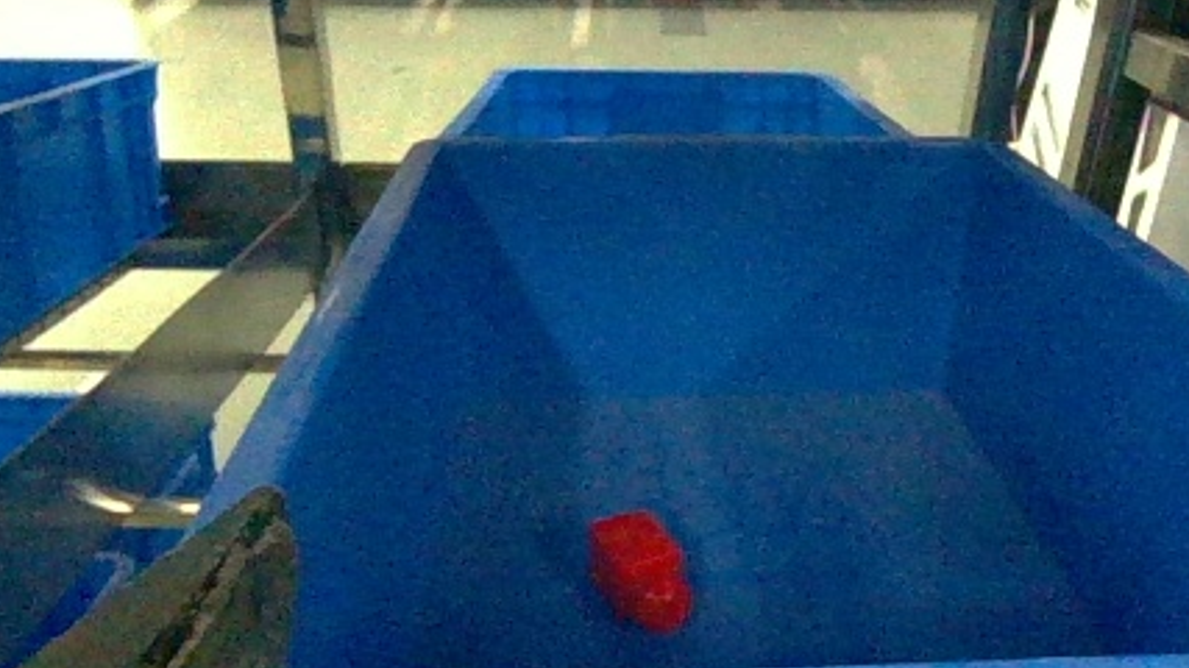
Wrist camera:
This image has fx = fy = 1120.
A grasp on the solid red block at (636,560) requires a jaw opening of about 4 centimetres.
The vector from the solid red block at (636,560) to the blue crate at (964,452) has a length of 25 centimetres.
